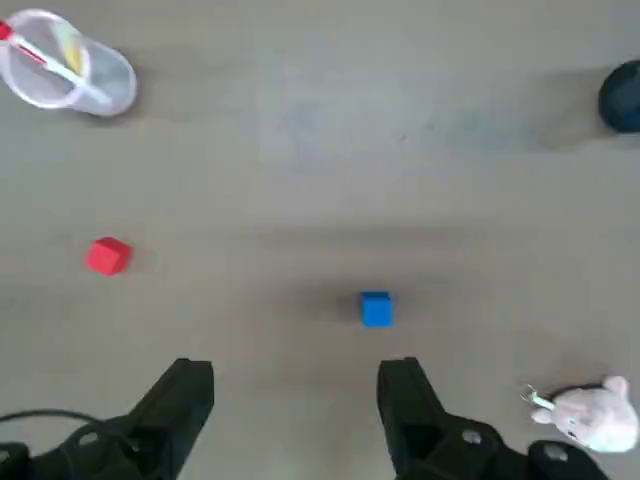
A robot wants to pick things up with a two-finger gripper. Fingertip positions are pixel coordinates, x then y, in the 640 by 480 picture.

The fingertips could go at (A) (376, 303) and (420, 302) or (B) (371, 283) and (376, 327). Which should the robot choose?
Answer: B

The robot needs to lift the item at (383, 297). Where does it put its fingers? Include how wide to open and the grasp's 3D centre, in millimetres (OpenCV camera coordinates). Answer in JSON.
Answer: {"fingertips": [[353, 305], [396, 305]], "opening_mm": 55, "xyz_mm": [67, 79, 501]}

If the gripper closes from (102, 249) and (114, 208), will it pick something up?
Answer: No

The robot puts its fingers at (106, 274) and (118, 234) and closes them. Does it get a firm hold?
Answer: Yes

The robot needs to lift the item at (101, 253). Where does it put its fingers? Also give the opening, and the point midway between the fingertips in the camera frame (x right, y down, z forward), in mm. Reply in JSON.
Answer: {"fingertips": [[85, 244], [141, 264]], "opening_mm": 76, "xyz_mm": [-274, 14, 502]}

